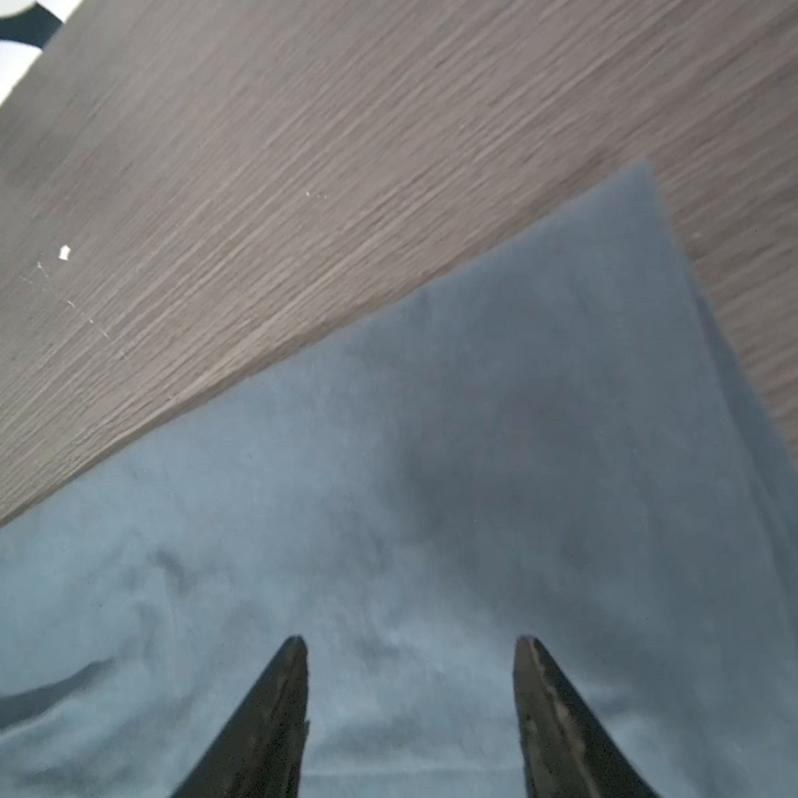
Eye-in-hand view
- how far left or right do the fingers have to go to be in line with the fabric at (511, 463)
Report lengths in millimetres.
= right by 29
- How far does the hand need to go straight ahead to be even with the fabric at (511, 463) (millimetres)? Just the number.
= 44
